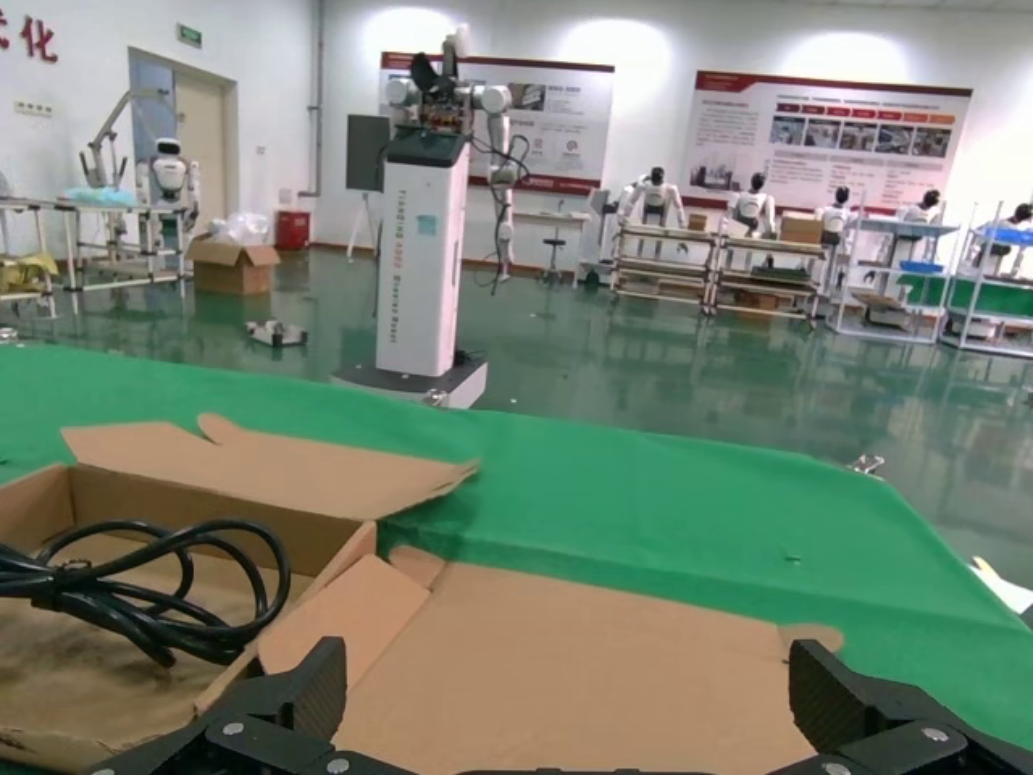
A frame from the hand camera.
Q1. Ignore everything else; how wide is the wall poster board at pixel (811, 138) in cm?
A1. 115.7 centimetres

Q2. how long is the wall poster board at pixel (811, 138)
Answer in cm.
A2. 246.9 centimetres

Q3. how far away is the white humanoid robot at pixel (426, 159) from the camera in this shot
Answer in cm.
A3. 241.6 centimetres

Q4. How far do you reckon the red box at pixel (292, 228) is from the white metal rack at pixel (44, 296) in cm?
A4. 317.7 centimetres

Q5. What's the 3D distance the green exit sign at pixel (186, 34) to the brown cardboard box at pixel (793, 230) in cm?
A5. 590.7 centimetres

